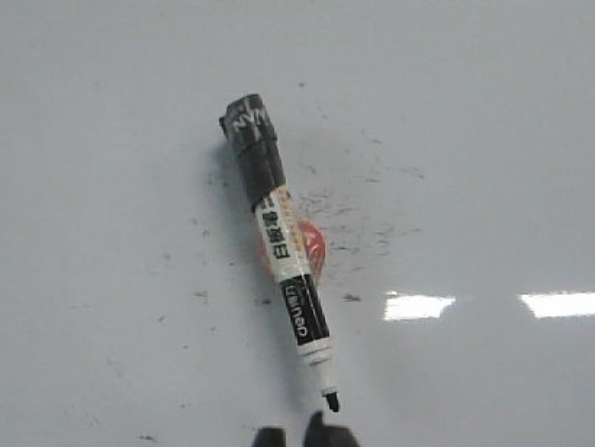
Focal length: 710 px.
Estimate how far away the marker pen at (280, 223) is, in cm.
30.1
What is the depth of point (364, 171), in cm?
32.5
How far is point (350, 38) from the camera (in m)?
0.327
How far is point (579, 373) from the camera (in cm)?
31.7
